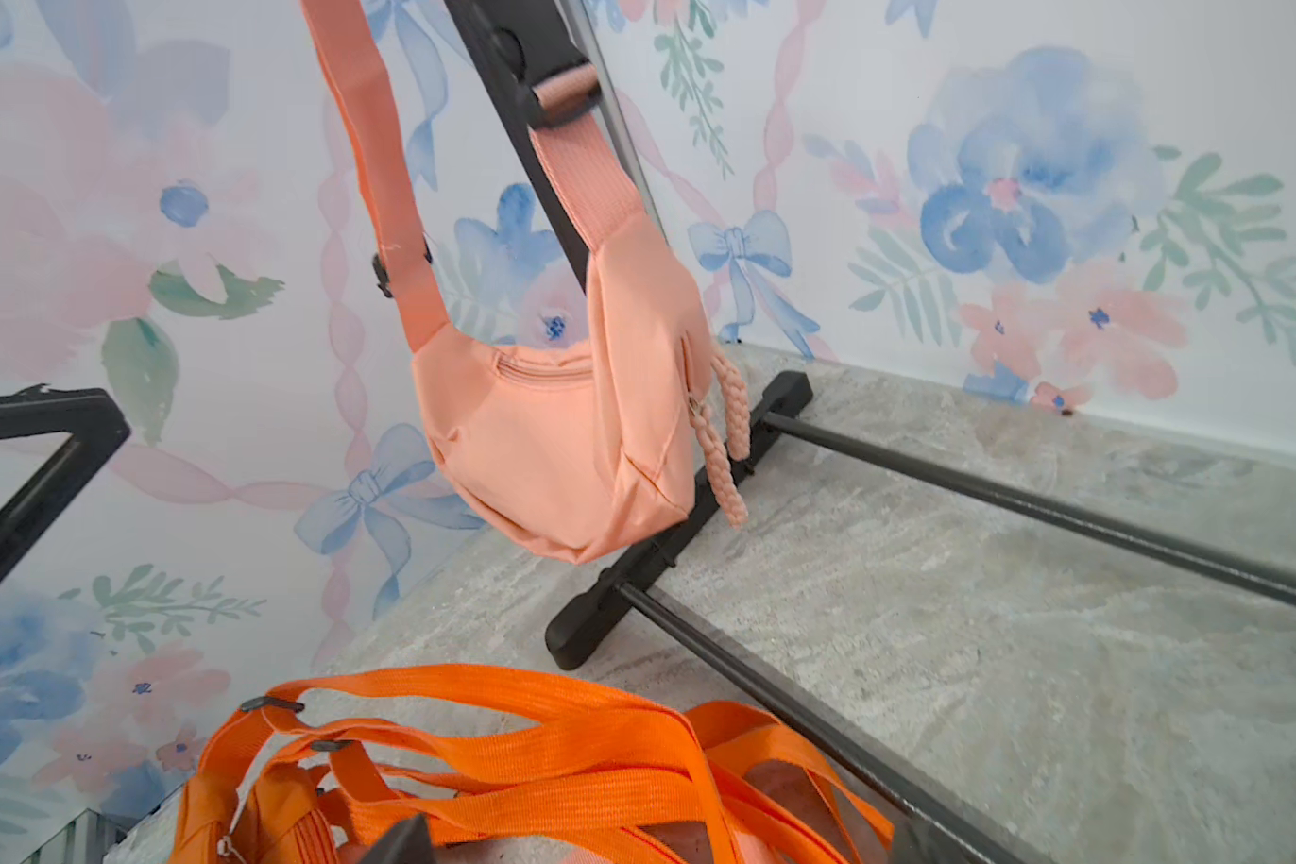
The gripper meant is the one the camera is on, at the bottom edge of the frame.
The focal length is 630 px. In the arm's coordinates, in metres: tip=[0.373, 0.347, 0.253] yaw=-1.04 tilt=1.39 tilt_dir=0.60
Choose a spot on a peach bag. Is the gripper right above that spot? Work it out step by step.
Peach bag: at (562, 433)
Spot straight below the gripper: below the picture
Offset right in the picture ≈ -0.113 m
Offset up in the picture ≈ 0.307 m
Picture right, in the arm's axes = (cos(yaw), sin(yaw)) = (cos(-1.04), sin(-1.04)) = (0.506, -0.862)
Picture up, in the arm's axes = (-sin(yaw), cos(yaw)) = (0.862, 0.506)
Move = offset right × picture right + offset up × picture up = -0.113 × (0.506, -0.862) + 0.307 × (0.862, 0.506) = (0.207, 0.253) m
New position = tip + move = (0.373, 0.347) + (0.207, 0.253) = (0.580, 0.600) m
Distance to move = √(0.207² + 0.253²) = 0.327 m
Lined up (within 0.02 m)? 0.327 ≥ 0.02, so no
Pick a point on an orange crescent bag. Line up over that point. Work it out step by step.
Orange crescent bag: at (619, 764)
Spot straight below the gripper: below the picture
Offset right in the picture ≈ -0.097 m
Offset up in the picture ≈ 0.133 m
Picture right, in the arm's axes = (cos(yaw), sin(yaw)) = (cos(-1.04), sin(-1.04)) = (0.506, -0.862)
Picture up, in the arm's axes = (-sin(yaw), cos(yaw)) = (0.862, 0.506)
Move = offset right × picture right + offset up × picture up = -0.097 × (0.506, -0.862) + 0.133 × (0.862, 0.506) = (0.066, 0.151) m
New position = tip + move = (0.373, 0.347) + (0.066, 0.151) = (0.439, 0.498) m
Distance to move = √(0.066² + 0.151²) = 0.165 m
Already lined up (within 0.02 m)? 0.165 ≥ 0.02, so no
